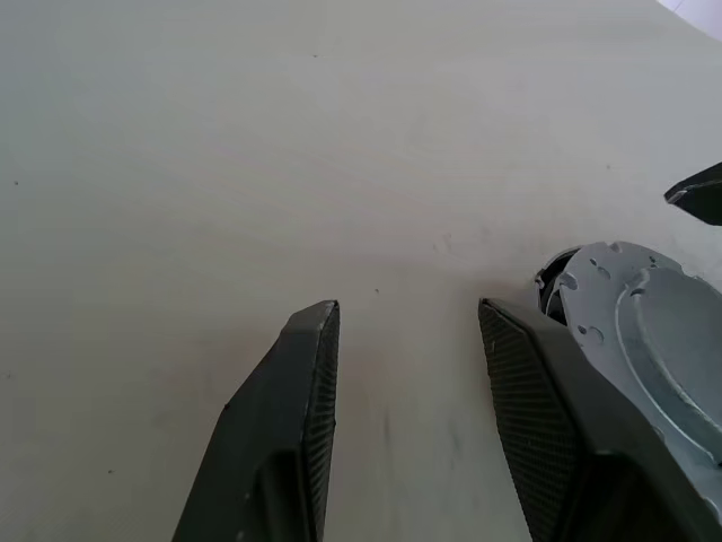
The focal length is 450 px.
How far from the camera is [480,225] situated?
19.5cm

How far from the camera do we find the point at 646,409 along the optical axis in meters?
0.12

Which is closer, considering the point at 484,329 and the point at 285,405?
the point at 285,405

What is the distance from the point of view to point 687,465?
110 millimetres

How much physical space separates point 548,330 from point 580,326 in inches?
2.54

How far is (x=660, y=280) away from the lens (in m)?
0.15

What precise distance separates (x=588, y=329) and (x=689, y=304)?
40 millimetres

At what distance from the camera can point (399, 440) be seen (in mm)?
116

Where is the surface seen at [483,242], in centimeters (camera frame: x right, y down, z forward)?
(5.2, -1.4, 18.9)

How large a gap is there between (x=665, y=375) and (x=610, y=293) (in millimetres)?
31

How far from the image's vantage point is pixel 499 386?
0.09 m

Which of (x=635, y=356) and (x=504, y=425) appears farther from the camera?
(x=635, y=356)

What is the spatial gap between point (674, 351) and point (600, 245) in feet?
0.15

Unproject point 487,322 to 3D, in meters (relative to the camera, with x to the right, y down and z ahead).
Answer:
(0.028, 0.011, 0.100)

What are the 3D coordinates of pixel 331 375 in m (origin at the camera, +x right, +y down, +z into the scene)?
(-0.006, 0.019, 0.082)

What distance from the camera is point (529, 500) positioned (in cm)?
7.2

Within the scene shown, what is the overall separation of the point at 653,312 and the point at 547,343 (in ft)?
0.28

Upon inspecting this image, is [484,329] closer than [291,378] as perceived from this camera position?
No

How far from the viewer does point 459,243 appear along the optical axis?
7.25 inches

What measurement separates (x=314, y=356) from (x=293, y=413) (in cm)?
1.2

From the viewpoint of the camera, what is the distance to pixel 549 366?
0.223ft
